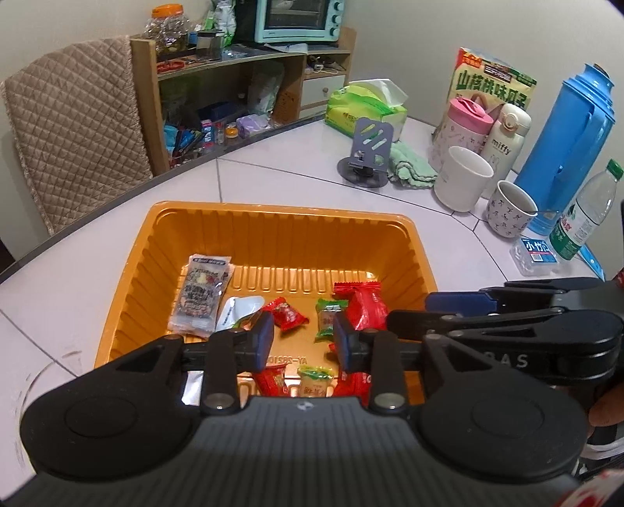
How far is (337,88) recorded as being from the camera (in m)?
1.191

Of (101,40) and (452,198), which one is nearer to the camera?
(452,198)

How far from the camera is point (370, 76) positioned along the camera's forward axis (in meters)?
1.110

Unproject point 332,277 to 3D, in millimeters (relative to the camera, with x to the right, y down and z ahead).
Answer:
(30, 34, 314)

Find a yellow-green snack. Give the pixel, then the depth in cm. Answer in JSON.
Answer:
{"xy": [315, 384], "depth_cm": 22.3}

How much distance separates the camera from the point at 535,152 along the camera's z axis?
0.398 m

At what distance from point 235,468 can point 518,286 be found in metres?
0.213

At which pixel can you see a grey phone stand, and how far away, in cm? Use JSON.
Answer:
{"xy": [369, 156], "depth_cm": 41.0}

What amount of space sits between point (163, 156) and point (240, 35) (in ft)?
1.825

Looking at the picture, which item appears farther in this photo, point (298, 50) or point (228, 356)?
point (298, 50)

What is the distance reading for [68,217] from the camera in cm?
73.0

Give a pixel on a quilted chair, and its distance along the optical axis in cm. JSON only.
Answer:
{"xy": [74, 125], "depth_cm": 60.7}

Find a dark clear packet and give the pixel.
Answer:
[201,295]

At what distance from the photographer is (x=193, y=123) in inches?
38.46

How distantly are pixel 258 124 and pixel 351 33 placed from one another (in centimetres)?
60.5

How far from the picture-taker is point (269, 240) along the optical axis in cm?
29.3

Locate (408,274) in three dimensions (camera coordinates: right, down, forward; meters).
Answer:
(0.100, 0.027, 0.268)

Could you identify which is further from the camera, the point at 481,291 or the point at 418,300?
the point at 418,300

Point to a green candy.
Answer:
[330,318]

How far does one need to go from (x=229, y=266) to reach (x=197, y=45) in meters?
0.818

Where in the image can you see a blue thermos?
(569, 129)

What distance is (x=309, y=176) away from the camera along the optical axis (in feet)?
1.447

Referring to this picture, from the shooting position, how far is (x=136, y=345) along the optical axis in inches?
7.78
